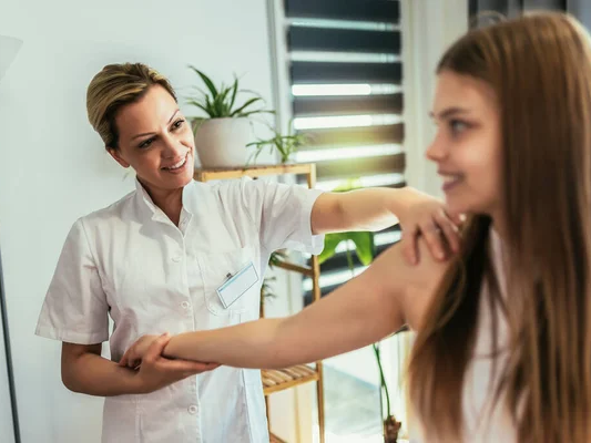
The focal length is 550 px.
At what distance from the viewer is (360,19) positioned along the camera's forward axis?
2.85m

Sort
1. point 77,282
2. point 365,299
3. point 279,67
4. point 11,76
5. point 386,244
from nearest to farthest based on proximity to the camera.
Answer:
point 365,299, point 77,282, point 11,76, point 279,67, point 386,244

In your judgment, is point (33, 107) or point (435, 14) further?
point (435, 14)

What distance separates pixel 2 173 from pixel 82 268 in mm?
967

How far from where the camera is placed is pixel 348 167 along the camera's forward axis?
286 cm

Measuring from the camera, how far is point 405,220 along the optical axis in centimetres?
107

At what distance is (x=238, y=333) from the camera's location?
1.11 metres

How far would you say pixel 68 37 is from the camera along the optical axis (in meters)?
2.12

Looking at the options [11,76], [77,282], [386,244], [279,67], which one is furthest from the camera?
[386,244]

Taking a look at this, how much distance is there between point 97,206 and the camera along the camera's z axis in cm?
224

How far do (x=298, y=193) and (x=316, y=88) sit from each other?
1452 millimetres

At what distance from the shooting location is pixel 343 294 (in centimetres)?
102

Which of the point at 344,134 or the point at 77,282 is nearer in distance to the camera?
the point at 77,282

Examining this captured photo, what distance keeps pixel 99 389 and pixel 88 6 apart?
1.55 meters

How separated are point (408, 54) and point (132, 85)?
2140 mm

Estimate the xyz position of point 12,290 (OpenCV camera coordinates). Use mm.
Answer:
(-1080, 265, 2099)

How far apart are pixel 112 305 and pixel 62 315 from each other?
118 millimetres

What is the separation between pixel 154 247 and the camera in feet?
4.54

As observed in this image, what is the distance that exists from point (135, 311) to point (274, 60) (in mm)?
1627

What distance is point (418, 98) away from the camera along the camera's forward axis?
3115 millimetres

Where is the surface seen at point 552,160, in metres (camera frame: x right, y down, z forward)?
(0.35, -0.08, 0.76)

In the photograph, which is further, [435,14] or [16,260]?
[435,14]

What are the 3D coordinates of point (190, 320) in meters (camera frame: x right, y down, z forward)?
(-0.26, 0.24, 1.35)
